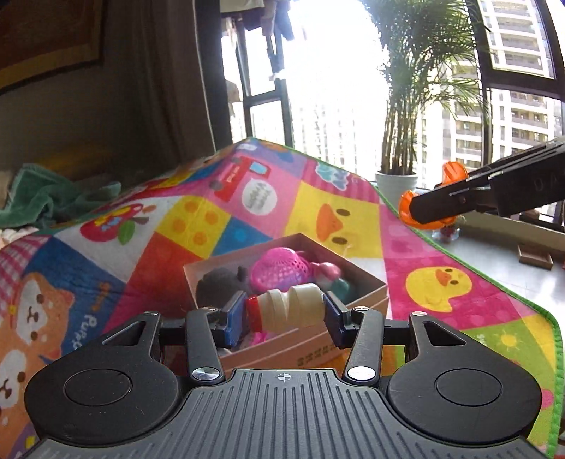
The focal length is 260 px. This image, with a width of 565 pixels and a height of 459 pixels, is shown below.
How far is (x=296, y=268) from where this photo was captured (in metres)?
0.34

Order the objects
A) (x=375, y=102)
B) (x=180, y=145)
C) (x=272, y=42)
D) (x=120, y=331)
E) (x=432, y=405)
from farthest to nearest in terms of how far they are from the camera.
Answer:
(x=272, y=42) → (x=375, y=102) → (x=180, y=145) → (x=120, y=331) → (x=432, y=405)

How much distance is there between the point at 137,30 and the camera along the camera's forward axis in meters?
0.62

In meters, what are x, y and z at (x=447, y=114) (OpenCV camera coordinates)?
(1.250, -0.908, 1.580)

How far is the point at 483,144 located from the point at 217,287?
2004mm

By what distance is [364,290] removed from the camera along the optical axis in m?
0.30

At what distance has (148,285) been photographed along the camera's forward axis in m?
0.37

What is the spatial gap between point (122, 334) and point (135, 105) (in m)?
1.11

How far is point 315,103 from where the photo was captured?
2552 mm

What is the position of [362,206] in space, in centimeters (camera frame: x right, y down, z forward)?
(18.7, -6.4, 60.3)

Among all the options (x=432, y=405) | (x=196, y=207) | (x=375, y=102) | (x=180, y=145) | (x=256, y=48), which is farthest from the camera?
(x=256, y=48)

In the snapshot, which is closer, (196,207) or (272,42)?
(196,207)

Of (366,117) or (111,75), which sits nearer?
(111,75)

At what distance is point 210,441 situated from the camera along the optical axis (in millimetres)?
38

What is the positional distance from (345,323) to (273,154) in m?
0.58

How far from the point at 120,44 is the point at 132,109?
1.173 feet

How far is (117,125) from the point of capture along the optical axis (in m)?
0.84

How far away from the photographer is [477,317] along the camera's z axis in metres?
0.28

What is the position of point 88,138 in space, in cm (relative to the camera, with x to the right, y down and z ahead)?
(-74.2, -35.9, 75.5)

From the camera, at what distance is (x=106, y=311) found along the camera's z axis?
329 mm

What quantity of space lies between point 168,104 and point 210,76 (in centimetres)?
33.2

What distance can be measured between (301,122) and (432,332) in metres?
2.98
